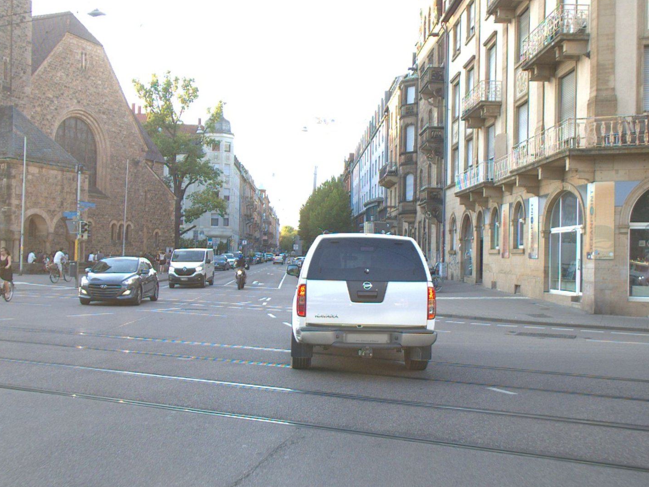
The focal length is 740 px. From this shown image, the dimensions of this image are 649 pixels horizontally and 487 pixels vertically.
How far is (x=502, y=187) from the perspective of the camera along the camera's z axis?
31982mm

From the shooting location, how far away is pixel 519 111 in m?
30.8

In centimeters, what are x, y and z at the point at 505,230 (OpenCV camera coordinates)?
(783, -56, 3189)

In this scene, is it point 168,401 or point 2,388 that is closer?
point 168,401

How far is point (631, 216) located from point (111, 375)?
17488 millimetres

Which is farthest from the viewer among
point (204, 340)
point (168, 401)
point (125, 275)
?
point (125, 275)

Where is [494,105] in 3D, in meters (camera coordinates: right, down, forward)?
(7.64, -5.90, 33.06)

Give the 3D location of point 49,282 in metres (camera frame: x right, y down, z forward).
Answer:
(-14.47, 1.92, 38.67)

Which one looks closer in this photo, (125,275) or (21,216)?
(125,275)

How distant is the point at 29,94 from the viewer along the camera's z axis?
53730 millimetres

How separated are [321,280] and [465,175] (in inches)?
1104

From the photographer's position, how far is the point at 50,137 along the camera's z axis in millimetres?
58073

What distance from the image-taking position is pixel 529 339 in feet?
51.5

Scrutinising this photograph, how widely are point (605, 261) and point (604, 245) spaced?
1.49 ft

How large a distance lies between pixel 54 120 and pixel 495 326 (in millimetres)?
47972

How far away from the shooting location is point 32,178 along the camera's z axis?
46.8 meters

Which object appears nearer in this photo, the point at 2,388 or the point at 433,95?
the point at 2,388

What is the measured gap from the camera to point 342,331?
8736 mm

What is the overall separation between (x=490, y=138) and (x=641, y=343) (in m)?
21.4

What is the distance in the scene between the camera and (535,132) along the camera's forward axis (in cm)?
2791

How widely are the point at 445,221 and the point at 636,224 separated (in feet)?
75.3

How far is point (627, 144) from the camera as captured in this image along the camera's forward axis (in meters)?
21.4

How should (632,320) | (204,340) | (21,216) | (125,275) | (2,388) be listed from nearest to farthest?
(2,388) → (204,340) → (632,320) → (125,275) → (21,216)
